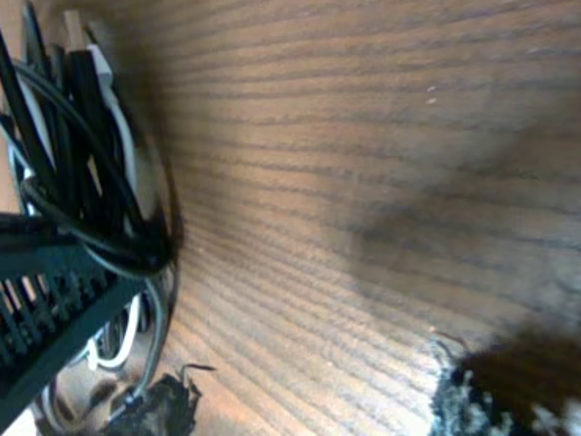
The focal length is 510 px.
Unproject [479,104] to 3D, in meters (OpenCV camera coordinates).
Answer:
(0.027, -0.016, 0.073)

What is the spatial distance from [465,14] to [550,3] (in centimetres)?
1.2

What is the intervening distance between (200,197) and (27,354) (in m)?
0.071

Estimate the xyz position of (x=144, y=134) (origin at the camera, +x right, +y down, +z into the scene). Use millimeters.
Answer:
(-47, -27, 168)

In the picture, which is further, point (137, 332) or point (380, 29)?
point (137, 332)

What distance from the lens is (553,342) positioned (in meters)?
0.074

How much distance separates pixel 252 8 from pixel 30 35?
0.105 m

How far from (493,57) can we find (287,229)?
6.2 centimetres

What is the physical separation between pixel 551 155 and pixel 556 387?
0.036 m

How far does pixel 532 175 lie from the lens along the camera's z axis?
0.230 feet

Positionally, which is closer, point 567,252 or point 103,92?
point 567,252

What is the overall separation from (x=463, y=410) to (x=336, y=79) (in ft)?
0.199

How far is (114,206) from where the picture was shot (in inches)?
6.70

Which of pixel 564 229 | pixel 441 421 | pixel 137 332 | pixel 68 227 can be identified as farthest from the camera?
pixel 137 332

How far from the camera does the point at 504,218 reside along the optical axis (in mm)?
75

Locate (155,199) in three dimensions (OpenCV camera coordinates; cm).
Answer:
(-4.6, -0.6, 17.6)

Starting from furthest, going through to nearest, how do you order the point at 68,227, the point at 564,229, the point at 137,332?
the point at 137,332
the point at 68,227
the point at 564,229

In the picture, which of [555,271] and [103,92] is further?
[103,92]

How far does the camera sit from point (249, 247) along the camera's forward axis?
0.135 meters

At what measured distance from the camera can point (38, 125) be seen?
0.166m

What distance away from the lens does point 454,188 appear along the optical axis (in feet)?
0.265

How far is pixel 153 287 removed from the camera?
0.184 metres

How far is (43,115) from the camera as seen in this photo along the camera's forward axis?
0.541 ft
